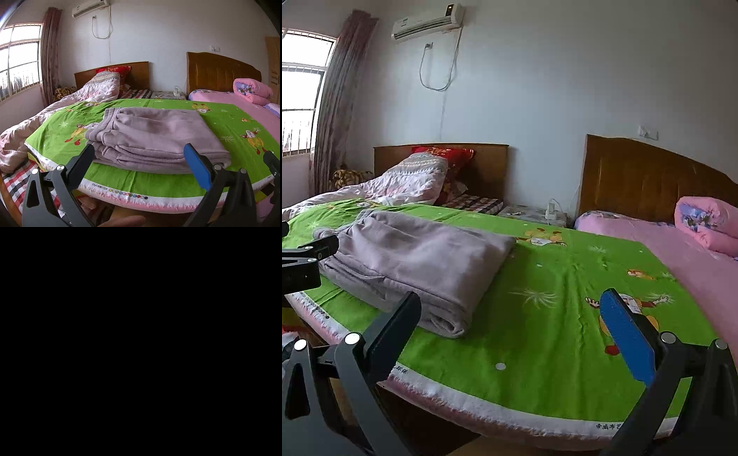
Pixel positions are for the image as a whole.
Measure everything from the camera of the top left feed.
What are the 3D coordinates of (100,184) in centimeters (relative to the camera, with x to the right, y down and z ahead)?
(-7.4, 13.2, 16.5)

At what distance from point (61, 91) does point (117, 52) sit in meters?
1.302

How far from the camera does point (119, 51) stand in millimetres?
1600

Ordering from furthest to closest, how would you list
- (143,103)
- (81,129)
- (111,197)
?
(143,103) → (81,129) → (111,197)

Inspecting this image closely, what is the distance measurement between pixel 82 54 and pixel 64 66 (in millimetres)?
659

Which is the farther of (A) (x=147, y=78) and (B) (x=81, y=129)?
(A) (x=147, y=78)

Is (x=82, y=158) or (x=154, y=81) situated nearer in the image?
(x=82, y=158)

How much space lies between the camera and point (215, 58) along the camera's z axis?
1.209 metres

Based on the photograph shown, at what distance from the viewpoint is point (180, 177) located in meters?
0.172

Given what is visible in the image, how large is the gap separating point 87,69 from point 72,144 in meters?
2.023

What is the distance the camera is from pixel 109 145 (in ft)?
0.639

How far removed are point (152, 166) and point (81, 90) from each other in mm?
1644

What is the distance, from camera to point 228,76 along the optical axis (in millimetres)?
1215

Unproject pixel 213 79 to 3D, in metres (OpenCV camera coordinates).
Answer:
(1.142, -0.547, 1.311)

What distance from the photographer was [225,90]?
1.304m

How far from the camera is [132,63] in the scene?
63.51 inches

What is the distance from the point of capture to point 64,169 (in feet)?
0.197
